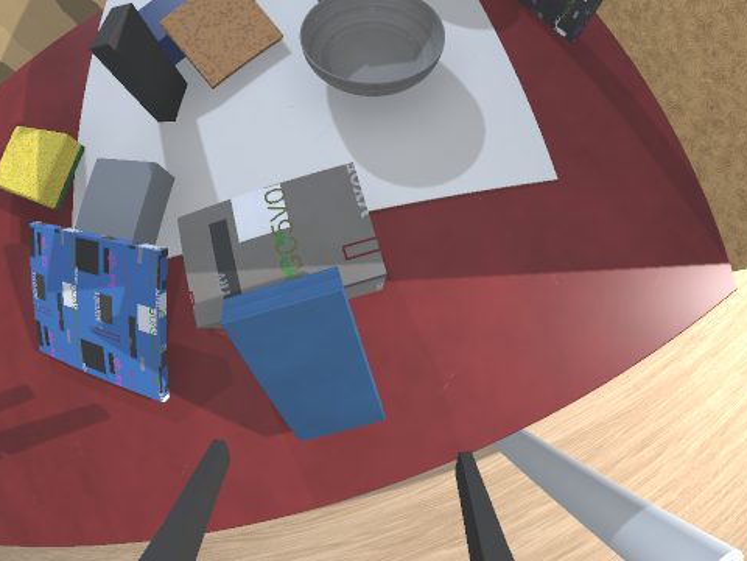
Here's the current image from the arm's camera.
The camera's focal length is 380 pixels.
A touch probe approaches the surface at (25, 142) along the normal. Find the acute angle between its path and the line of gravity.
0 degrees
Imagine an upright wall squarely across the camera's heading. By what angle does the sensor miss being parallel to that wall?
82 degrees
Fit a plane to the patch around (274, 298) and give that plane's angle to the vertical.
46 degrees
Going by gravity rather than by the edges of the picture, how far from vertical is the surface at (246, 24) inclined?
58 degrees
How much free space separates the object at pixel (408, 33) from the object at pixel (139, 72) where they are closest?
0.11 m
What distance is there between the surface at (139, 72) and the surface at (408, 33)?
0.22 m
